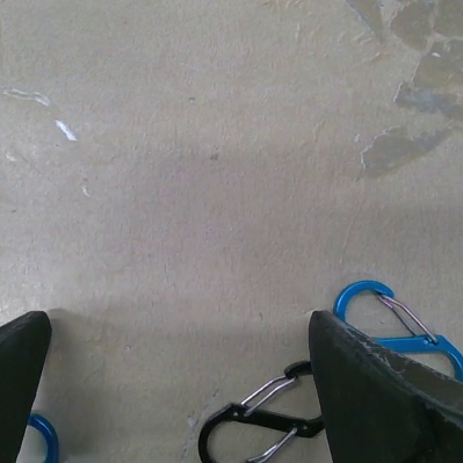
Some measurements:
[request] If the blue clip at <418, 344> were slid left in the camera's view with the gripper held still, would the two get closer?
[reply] yes
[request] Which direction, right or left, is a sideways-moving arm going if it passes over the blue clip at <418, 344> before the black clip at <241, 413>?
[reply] left
